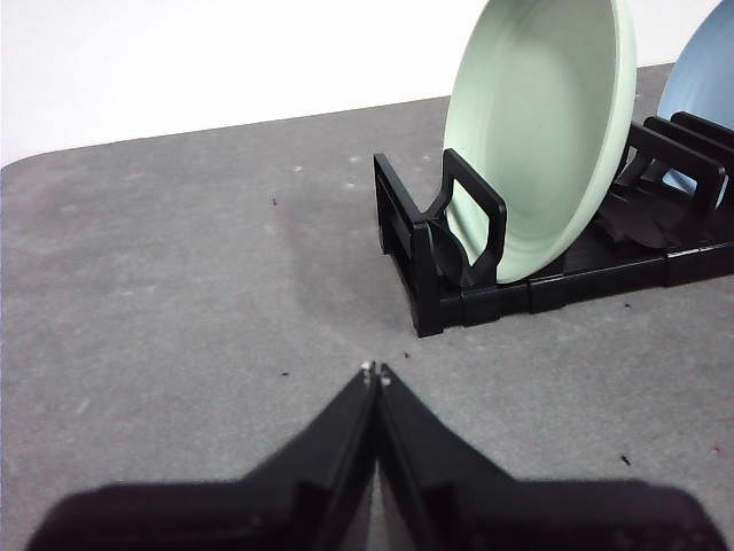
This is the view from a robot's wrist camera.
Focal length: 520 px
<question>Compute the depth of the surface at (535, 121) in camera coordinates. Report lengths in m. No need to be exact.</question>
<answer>Around 0.34 m</answer>
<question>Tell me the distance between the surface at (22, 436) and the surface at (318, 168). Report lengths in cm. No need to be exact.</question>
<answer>Around 37 cm</answer>
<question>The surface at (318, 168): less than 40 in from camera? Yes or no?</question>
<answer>Yes</answer>
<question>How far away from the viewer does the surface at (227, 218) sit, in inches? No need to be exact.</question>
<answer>Around 19 in</answer>
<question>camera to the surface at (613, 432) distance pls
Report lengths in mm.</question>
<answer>Around 251 mm</answer>
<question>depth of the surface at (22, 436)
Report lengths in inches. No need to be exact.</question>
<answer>Around 11 in</answer>
